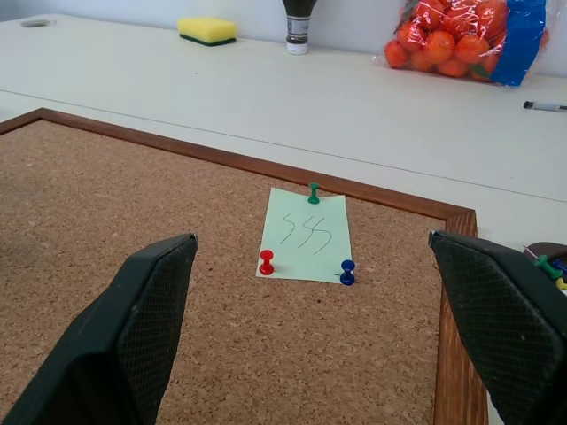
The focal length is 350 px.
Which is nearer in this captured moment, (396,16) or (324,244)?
(324,244)

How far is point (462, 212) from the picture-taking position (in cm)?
22.5

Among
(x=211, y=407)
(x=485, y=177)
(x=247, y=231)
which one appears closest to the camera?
(x=211, y=407)

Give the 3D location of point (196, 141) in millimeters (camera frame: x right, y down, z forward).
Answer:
(-78, -68, 329)

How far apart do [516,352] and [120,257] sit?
6.95 inches

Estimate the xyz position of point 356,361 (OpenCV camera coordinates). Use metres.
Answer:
(0.032, 0.062, 0.143)

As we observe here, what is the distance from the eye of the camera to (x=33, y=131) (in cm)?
30.4

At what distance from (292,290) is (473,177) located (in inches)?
8.30

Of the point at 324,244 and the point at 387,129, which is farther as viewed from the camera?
the point at 387,129

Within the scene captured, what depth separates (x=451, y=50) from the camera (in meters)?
0.486

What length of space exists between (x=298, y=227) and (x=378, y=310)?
0.068 metres

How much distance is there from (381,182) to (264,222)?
4.67 inches

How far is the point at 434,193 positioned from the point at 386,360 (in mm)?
168

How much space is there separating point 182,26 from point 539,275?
715mm

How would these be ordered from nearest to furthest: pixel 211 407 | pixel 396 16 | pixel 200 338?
pixel 211 407, pixel 200 338, pixel 396 16

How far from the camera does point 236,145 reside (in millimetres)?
325

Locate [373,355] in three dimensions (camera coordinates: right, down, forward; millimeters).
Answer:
(40, 60, 146)

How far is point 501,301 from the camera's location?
0.229 feet

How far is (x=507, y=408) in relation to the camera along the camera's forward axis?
0.220ft

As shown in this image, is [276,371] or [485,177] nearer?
[276,371]

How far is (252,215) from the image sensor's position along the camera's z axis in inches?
8.63

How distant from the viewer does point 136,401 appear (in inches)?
2.42

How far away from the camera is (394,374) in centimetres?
13.9
